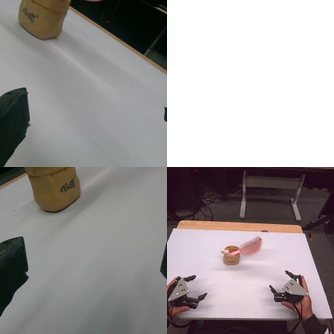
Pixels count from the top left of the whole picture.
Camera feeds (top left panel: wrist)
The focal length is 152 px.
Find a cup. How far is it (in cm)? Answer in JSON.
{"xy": [42, 17], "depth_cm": 25.2}
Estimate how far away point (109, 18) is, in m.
1.857
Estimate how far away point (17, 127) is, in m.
0.075
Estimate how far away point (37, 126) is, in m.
0.152
